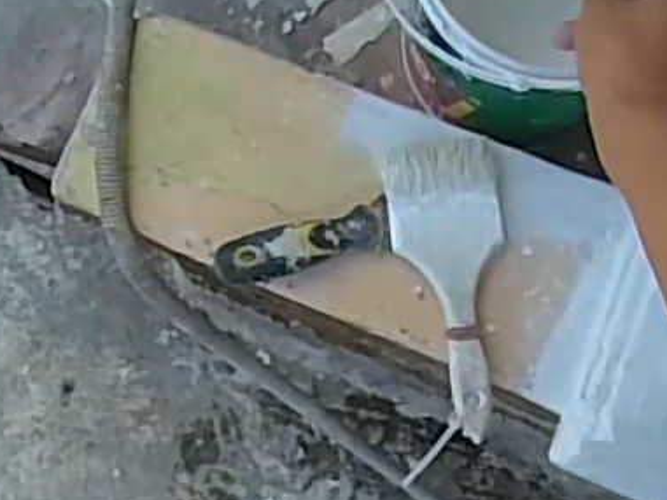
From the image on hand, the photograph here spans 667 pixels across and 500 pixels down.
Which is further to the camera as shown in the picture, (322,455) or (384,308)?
(322,455)

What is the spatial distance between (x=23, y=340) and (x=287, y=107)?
1.957 ft

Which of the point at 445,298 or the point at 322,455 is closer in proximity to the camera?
the point at 445,298

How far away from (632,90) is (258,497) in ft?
2.61

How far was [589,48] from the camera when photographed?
0.48 metres

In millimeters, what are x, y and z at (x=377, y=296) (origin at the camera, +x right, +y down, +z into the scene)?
(29, 31, 688)

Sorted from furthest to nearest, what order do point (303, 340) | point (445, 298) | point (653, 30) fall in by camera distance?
point (303, 340)
point (445, 298)
point (653, 30)

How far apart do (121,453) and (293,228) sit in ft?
1.87

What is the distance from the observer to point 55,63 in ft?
2.65

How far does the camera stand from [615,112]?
0.46 meters

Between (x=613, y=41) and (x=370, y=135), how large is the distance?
10.05 inches

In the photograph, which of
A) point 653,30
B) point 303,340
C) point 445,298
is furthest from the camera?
point 303,340

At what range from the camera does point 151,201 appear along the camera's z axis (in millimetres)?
699

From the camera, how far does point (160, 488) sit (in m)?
1.14

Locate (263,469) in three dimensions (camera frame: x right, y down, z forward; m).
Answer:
(-0.077, 0.243, 1.143)

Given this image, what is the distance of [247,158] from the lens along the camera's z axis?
2.315 ft

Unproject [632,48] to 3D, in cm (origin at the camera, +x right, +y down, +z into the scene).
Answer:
(13.6, -9.2, 46.5)

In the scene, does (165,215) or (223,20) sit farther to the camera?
(223,20)

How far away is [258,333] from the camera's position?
1139mm

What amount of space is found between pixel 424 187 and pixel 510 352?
0.406 ft

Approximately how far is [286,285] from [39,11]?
1.046 feet

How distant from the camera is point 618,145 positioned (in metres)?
0.45

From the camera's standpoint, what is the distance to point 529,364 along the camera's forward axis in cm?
68.3
